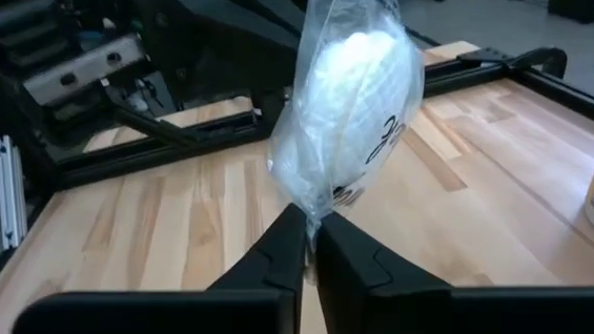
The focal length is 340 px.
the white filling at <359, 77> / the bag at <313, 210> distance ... 4.2 cm
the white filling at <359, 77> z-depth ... 10.3 cm
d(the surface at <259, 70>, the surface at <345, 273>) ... 9.2 cm
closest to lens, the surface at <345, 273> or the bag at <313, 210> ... the surface at <345, 273>
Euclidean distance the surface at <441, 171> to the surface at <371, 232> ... 11.9 cm
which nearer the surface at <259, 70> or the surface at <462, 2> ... the surface at <259, 70>
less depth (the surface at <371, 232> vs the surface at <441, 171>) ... the surface at <371, 232>
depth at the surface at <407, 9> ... 403.2 cm
